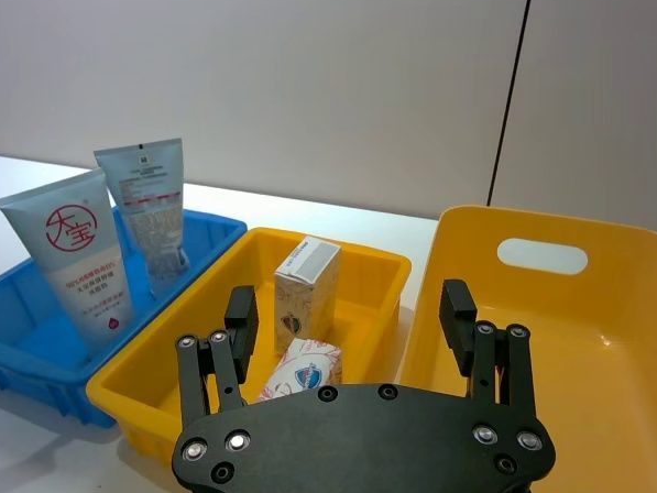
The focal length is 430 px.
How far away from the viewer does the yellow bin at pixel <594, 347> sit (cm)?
approximately 39.7 cm

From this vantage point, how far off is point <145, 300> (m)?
approximately 0.479 m

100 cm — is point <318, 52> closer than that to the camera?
yes

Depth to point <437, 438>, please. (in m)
approximately 0.108 m

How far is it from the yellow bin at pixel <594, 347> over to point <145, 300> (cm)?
approximately 45.9 cm

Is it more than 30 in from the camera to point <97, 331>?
no

